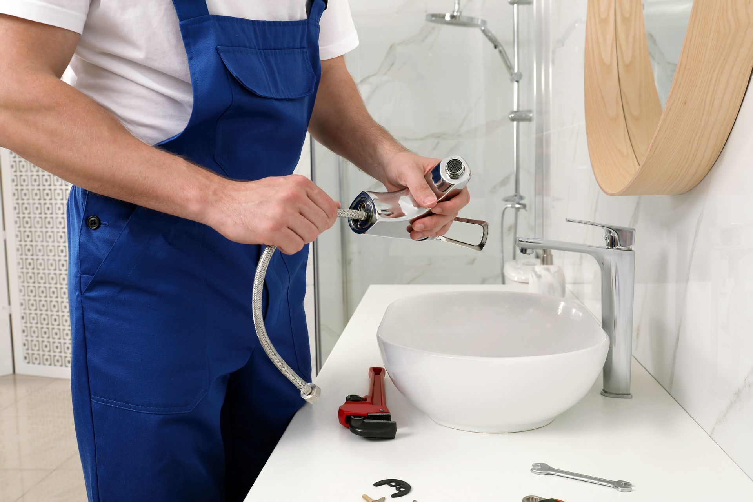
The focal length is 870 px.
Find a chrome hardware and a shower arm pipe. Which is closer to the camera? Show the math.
Chrome hardware: at (611, 297), depth ~ 149.3 cm
Shower arm pipe: at (501, 53), depth ~ 296.1 cm
Compare the depths: 149.3 < 296.1
Answer: chrome hardware
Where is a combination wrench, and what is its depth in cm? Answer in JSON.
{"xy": [581, 477], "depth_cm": 123.8}
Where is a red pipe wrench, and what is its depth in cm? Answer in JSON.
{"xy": [369, 410], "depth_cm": 140.1}
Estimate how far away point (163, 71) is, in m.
1.398
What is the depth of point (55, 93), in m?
1.227
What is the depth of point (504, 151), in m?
3.050
